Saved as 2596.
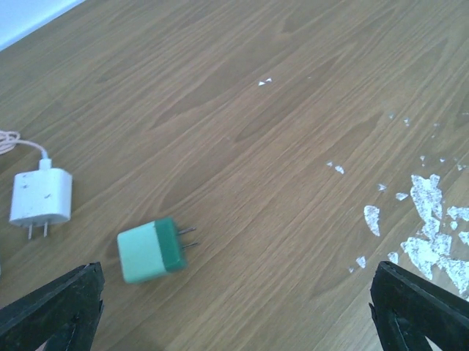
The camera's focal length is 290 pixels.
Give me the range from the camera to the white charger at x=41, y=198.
The distance between the lens and the white charger at x=41, y=198 is 0.238 metres.

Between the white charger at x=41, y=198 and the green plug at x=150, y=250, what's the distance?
The distance separating the white charger at x=41, y=198 and the green plug at x=150, y=250 is roughly 0.107 metres.

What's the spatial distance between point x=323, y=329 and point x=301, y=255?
The 3D distance between point x=323, y=329 and point x=301, y=255 comes to 0.056 metres.

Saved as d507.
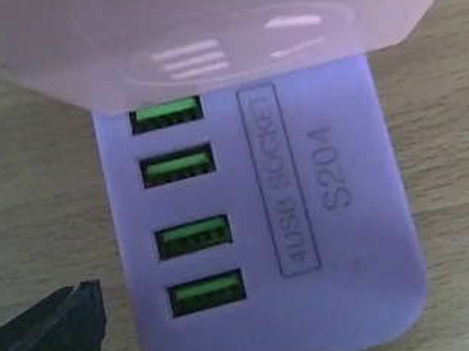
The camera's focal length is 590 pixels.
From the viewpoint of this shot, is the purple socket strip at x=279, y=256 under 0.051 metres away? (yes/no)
No.

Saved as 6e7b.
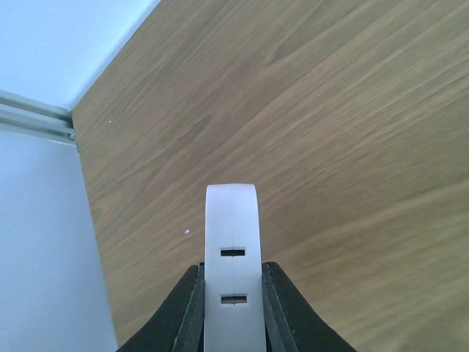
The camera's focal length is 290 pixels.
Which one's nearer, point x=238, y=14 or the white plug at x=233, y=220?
Comparing how far point x=238, y=14 and the white plug at x=233, y=220 are from the camera, the nearer is the white plug at x=233, y=220.

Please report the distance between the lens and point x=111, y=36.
Point x=111, y=36 lies at roughly 0.288 metres from the camera.

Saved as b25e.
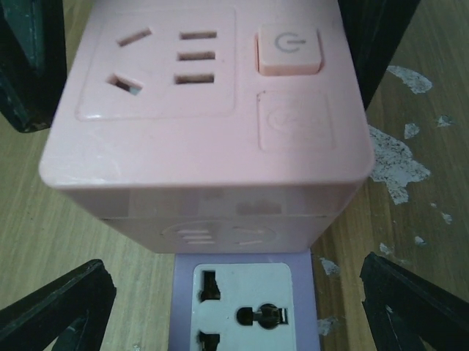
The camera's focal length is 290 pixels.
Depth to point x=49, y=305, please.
The distance from the camera to point x=49, y=305 comes out to 0.065 metres.

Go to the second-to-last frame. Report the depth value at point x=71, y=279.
From the lens, point x=71, y=279 is about 0.275 metres away.

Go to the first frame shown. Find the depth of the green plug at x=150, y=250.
The green plug at x=150, y=250 lies at roughly 0.218 metres from the camera.

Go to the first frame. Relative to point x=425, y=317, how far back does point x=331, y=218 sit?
The range offset of point x=331, y=218 beyond point x=425, y=317 is 0.183 metres.

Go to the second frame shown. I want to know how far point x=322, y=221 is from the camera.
From where the picture was taken, point x=322, y=221 is about 0.098 metres away.

